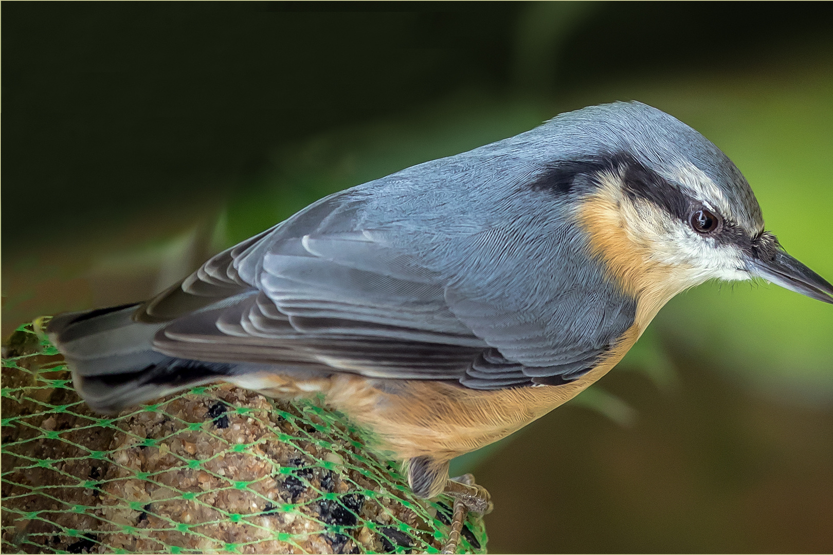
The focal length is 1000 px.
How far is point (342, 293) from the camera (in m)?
0.158
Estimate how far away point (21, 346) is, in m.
0.170
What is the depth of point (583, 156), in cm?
17.1
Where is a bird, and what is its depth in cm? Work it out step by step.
Location: (450, 285)
Edge pixels: (77, 386), (758, 208)
Size in the image = sqrt((758 - 77)^2 + (386 - 208)^2) = 704 px
Actual size ≈ 11.8 cm
Distance = focal length * actual size / size in the image = 1000 * 11.8 / 704 = 16.8 cm
